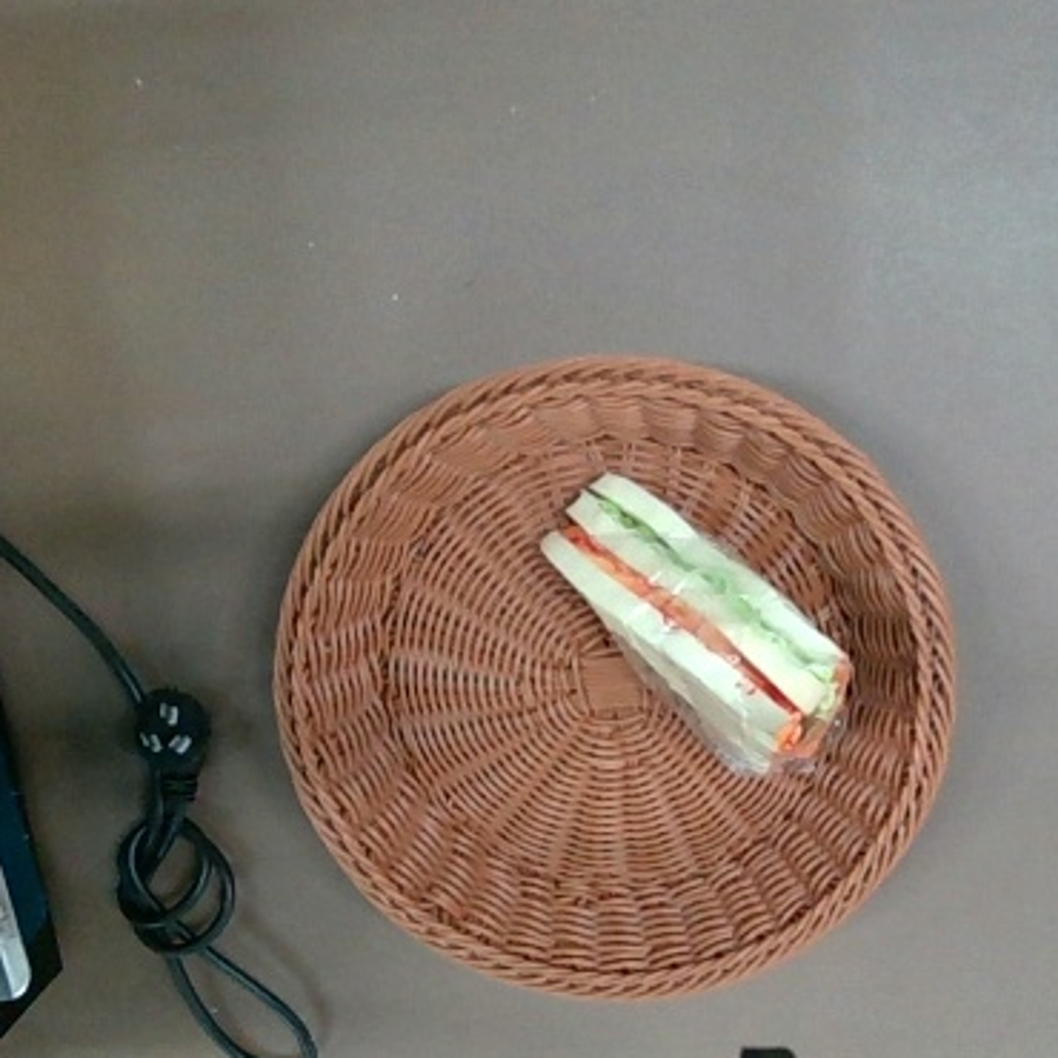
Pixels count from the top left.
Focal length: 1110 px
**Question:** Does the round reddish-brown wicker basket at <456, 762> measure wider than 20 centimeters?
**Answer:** yes

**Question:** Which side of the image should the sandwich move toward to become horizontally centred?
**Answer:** left

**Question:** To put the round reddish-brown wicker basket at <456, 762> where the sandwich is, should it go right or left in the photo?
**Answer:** right

